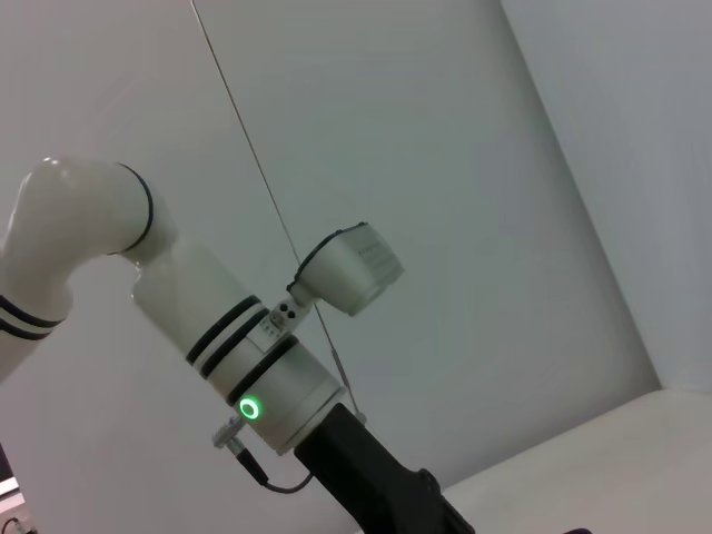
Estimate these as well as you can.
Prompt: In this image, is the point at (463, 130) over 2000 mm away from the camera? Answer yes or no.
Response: no

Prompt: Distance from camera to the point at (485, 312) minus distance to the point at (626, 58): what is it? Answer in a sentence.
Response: The offset in depth of the point at (485, 312) relative to the point at (626, 58) is 156 mm.

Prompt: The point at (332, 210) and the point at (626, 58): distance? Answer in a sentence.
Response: The segment joining the point at (332, 210) and the point at (626, 58) has a length of 376 mm.

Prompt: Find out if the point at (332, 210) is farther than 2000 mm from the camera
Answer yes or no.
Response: no

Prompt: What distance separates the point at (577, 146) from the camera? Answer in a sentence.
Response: The z-distance from the camera to the point at (577, 146) is 828 mm.

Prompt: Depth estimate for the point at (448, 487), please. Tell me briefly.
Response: The point at (448, 487) sits 830 mm from the camera.

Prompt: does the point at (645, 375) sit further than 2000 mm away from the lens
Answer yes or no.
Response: no

